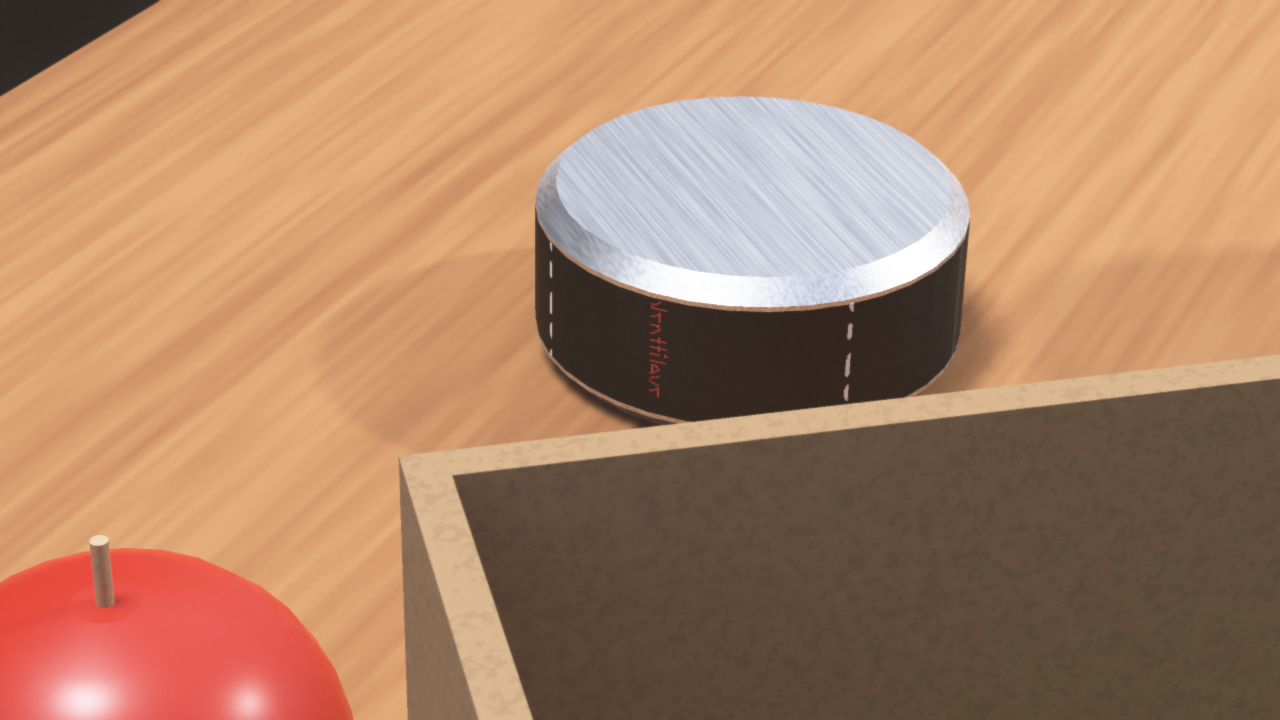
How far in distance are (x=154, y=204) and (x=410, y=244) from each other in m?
0.059

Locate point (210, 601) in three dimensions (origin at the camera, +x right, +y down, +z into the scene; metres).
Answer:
(-0.059, 0.033, 0.376)

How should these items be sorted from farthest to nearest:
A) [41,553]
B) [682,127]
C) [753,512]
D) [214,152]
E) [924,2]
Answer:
1. [924,2]
2. [214,152]
3. [682,127]
4. [41,553]
5. [753,512]

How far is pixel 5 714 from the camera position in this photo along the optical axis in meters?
0.359

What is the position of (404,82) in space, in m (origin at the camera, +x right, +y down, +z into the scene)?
(-0.056, -0.066, 0.657)

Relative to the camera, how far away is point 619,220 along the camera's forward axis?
0.524 metres

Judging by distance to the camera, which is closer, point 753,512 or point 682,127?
point 753,512

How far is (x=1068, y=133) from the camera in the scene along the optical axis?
0.639 m

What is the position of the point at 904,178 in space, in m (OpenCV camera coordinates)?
(0.052, -0.036, 0.540)

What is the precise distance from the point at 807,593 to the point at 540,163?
1.049 feet

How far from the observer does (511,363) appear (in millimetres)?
546

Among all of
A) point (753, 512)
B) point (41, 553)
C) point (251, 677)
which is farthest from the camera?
point (41, 553)

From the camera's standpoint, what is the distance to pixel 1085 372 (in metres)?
0.546

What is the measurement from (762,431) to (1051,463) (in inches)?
1.36

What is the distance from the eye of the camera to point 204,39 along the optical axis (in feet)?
2.217

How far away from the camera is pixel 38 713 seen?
1.176 ft

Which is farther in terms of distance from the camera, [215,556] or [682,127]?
[682,127]

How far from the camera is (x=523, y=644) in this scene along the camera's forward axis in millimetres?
306

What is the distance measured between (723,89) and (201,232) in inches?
5.37

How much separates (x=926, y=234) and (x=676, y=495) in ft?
0.751

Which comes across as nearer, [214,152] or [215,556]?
[215,556]

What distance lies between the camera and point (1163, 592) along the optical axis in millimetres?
325

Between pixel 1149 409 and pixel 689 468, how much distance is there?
5.3 centimetres
